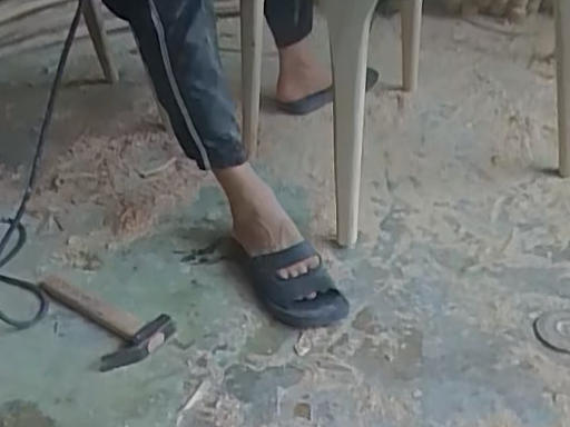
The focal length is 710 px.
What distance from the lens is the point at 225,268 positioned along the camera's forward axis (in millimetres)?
1192

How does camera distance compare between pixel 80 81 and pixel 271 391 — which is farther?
pixel 80 81

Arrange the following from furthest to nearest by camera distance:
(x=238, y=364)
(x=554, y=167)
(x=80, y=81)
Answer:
(x=80, y=81) → (x=554, y=167) → (x=238, y=364)

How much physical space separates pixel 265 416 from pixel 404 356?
0.22 m

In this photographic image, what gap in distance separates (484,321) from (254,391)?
35.5 cm

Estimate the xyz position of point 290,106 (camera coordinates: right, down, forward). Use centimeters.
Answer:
(1.1, -24.7, 163.3)

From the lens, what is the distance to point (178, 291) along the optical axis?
47.05 inches

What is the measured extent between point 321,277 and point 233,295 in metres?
0.15

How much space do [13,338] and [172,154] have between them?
603 millimetres

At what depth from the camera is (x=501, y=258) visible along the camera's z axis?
3.837 feet

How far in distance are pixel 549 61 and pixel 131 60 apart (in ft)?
3.65

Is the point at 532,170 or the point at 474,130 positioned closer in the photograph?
the point at 532,170

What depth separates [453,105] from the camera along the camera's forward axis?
1.66m

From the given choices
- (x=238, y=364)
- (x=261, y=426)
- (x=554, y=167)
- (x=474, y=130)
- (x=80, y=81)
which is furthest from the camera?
(x=80, y=81)

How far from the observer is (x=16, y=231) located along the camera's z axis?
135.3 centimetres

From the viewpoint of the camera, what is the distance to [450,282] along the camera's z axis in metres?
1.14

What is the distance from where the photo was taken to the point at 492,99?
1.66 metres

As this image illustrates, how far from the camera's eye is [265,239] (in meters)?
1.20

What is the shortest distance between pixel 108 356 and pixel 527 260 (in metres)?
0.68

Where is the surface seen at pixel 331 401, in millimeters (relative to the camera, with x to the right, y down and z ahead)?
(63, 256, 966)

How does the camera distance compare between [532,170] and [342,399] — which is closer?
[342,399]

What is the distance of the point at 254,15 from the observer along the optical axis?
183.5cm

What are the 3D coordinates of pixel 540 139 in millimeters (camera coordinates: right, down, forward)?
(504, -146, 1423)
